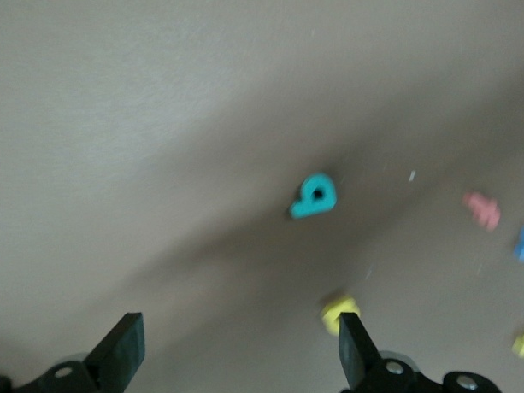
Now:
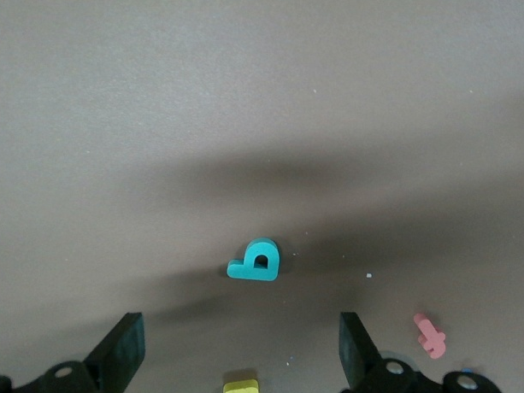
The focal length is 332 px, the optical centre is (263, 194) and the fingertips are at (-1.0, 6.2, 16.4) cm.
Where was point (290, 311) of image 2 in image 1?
[356, 229]
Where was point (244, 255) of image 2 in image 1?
[302, 194]
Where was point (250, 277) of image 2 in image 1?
[312, 211]
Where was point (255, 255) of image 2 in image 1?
[311, 191]
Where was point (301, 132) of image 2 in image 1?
[313, 73]
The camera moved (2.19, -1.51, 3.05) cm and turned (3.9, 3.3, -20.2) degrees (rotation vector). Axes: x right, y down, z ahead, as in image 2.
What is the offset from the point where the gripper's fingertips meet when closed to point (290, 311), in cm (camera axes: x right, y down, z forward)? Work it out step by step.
In image 1: (356, 229)
Lens distortion: small
With the camera's turn undone = (356, 229) rotated by (-3.9, -3.3, 20.2) degrees = (315, 278)
Shift in y = 278 - 311 = -33 px
Pixels from centre = 278 - 194 = 84 px
Depth = (focal length * move down - pixels from centre * move ahead) / shift = (332 * (-1.51) - 84 * 3.05) / (-33) = (-501.32 - 256.2) / (-33) = -757.52 / (-33) = 23.0 cm
Right of the camera = (x - centre x) * depth / focal length = (290 - 263) * 23.0 / 332 = 1.9 cm
Down from the camera = (y - centre y) * depth / focal length = (311 - 194) * 23.0 / 332 = 8.1 cm
From the fingertips = (right, down, depth) - fingertips = (1.9, 8.1, 23.0) - (-1.0, 6.2, 16.4) = (2.9, 1.9, 6.6) cm
Is that point where the fingertips would close? no
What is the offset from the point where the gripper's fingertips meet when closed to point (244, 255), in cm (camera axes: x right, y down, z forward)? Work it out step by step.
In image 1: (302, 194)
Lens distortion: small
With the camera's turn undone = (302, 194) rotated by (-3.9, -3.3, 20.2) degrees = (277, 226)
Shift in x = 277 - 244 = 33 px
Pixels from centre = 277 - 263 = 14 px
Depth = (focal length * move right - pixels from centre * move ahead) / shift = (332 * 2.19 - 14 * 3.05) / 33 = (727.08 - 42.7) / 33 = 684.38 / 33 = 20.7 cm
Right of the camera = (x - centre x) * depth / focal length = (244 - 263) * 20.7 / 332 = -1.2 cm
Down from the camera = (y - centre y) * depth / focal length = (255 - 194) * 20.7 / 332 = 3.8 cm
From the fingertips = (right, down, depth) - fingertips = (-1.2, 3.8, 20.7) - (-1.0, 6.2, 16.4) = (-0.2, -2.4, 4.3) cm
Is that point where the fingertips would close? no
